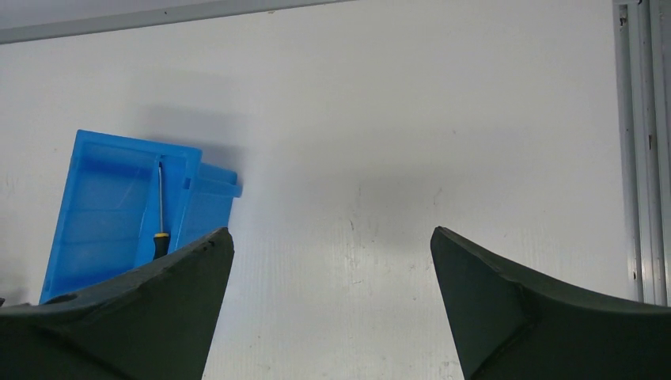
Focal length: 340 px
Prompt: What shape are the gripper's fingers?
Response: They are wedge-shaped, with slanted edges and rounded corners.

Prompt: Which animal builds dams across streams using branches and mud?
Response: The beaver

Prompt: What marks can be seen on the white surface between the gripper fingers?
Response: Faint dark scuffs and specks

Prompt: How far is the bin at pixel (99, 209) from me, looking through this camera? (Unit: cm)
Response: 40

Prompt: In this picture, how far from the camera is the spot at pixel (320, 70)? (Unit: cm)
Response: 44

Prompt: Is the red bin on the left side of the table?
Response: The bin on the left is blue, not red.

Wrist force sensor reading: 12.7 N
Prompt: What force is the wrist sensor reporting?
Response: 12.7 N

Prompt: Is the rail at pixel (637, 142) at a shallower depth than the spot at pixel (587, 343)? Yes or no?
Response: No.

Prompt: Judge whether the screwdriver at pixel (161, 206) lies more than 80 centimetres away from the camera. Yes or no?
Response: No.

